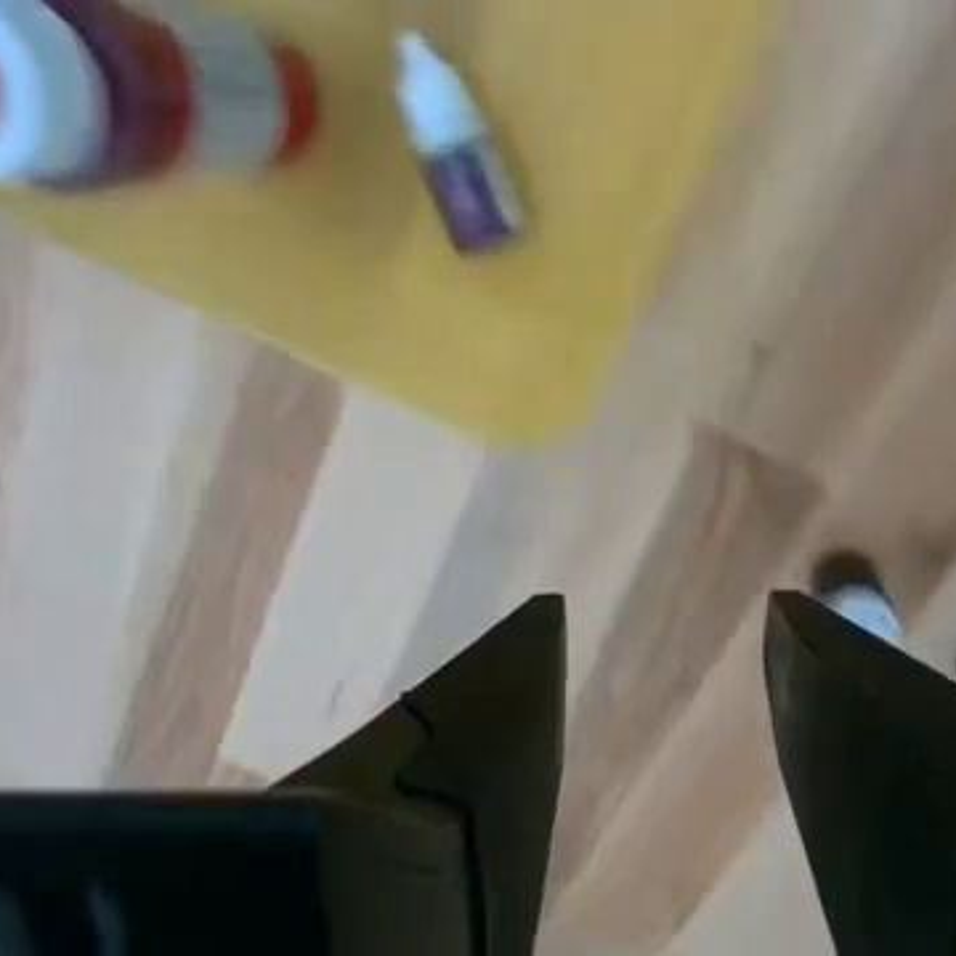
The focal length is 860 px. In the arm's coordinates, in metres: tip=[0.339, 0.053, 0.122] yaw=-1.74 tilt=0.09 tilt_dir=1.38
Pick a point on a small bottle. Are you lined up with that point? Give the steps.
Small bottle: at (466, 171)
Going straight down, the gripper lands at: (678, 394)
Gap right in the picture ~ -0.050 m
Gap up in the picture ~ 0.056 m
Picture right, in the arm's axes = (cos(yaw), sin(yaw)) = (cos(-1.74), sin(-1.74)) = (-0.168, -0.986)
Picture up, in the arm's axes = (-sin(yaw), cos(yaw)) = (0.986, -0.168)
Move = gap right * picture right + gap up * picture up = -0.050 * (-0.168, -0.986) + 0.056 * (0.986, -0.168) = (0.064, 0.040) m
Goal = tip + move = (0.339, 0.053) + (0.064, 0.040) = (0.403, 0.093) m
Length of the move = sqrt(0.064**2 + 0.040**2) = 0.075 m
Lined up (within 0.02 m)? 0.075 >= 0.02, so no
